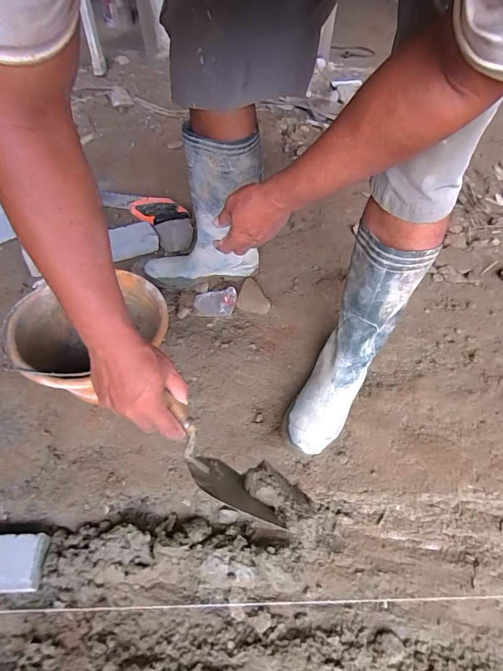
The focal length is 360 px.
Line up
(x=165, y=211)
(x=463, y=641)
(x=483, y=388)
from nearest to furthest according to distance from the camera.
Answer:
1. (x=463, y=641)
2. (x=483, y=388)
3. (x=165, y=211)

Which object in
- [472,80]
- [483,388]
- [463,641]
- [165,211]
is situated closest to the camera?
[472,80]

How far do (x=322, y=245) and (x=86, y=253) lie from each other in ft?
2.427

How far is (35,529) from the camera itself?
0.598 metres

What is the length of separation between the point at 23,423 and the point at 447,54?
0.801m

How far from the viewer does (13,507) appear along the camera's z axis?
0.608 metres

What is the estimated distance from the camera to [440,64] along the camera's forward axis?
0.305m

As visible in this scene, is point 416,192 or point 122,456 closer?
point 416,192

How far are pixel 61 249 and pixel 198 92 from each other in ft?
1.208

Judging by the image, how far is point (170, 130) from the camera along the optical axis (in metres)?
1.369

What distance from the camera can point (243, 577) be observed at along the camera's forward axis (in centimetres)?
56.6

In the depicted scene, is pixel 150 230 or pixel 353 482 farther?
pixel 150 230

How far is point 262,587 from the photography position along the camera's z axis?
22.60 inches

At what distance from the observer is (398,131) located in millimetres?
344

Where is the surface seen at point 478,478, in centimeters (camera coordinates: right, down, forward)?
(41.2, 26.0, 64.7)

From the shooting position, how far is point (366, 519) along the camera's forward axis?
2.084 ft

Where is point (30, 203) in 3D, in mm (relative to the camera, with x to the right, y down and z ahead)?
(-208, -124, 336)

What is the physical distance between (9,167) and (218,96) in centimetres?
36.3

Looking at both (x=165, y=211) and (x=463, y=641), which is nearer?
(x=463, y=641)

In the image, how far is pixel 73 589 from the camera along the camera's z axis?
1.827 ft

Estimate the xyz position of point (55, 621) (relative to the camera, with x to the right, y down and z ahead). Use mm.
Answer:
(-295, 431, 538)

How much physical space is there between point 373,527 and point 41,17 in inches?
30.33

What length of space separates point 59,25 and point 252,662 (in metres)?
0.750
